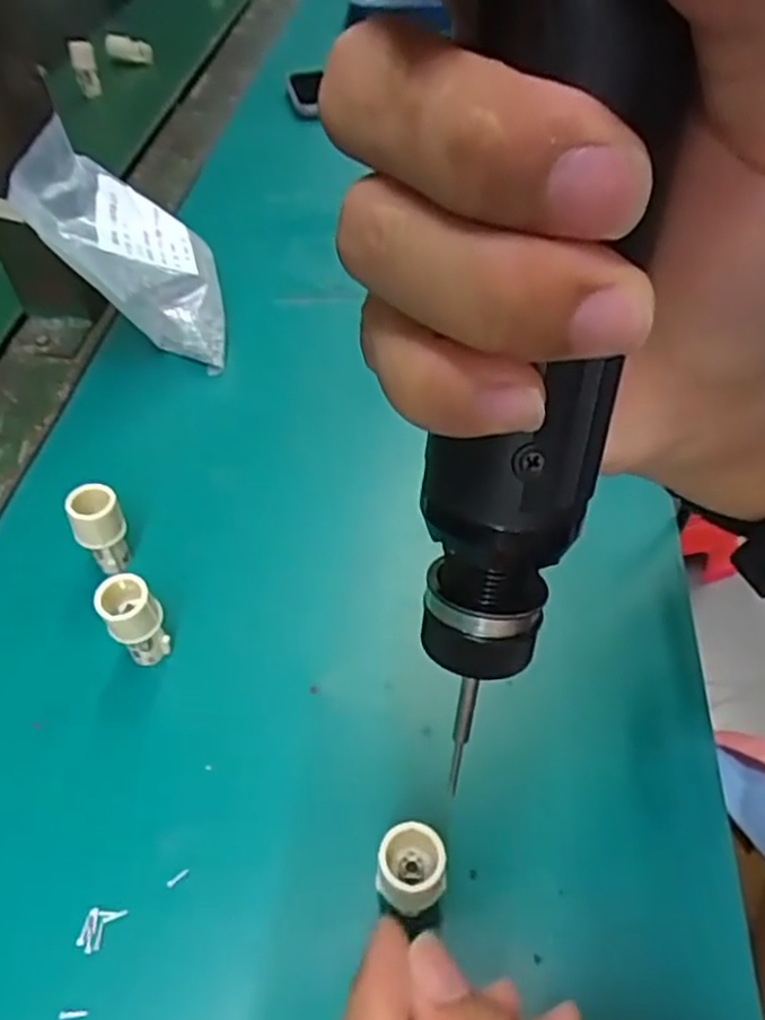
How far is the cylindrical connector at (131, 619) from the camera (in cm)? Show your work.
Edges: (107, 578), (162, 660)
Actual size ≈ 3.7 cm
Size in the image = √((162 - 107)² + (660 - 578)²) = 99 px
Focal length ≈ 770 px
Distance from the camera = focal length × actual size / size in the image = 770 × 3.7 / 99 = 28.8 cm
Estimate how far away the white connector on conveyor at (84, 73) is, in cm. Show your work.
Edges: (78, 39), (91, 99)
Actual size ≈ 5.6 cm
Size in the image = √((91 - 78)² + (99 - 39)²) = 61 px
Distance from the camera = focal length × actual size / size in the image = 770 × 5.6 / 61 = 70.7 cm
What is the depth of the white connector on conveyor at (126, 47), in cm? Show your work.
Edges: (104, 46), (153, 55)
Actual size ≈ 5.0 cm
Size in the image = √((153 - 104)² + (55 - 46)²) = 50 px
Distance from the camera = focal length × actual size / size in the image = 770 × 5.0 / 50 = 77.0 cm
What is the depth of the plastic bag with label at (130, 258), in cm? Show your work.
Edges: (18, 161), (225, 351)
Actual size ≈ 15.2 cm
Size in the image = √((225 - 18)² + (351 - 161)²) = 281 px
Distance from the camera = focal length × actual size / size in the image = 770 × 15.2 / 281 = 41.7 cm
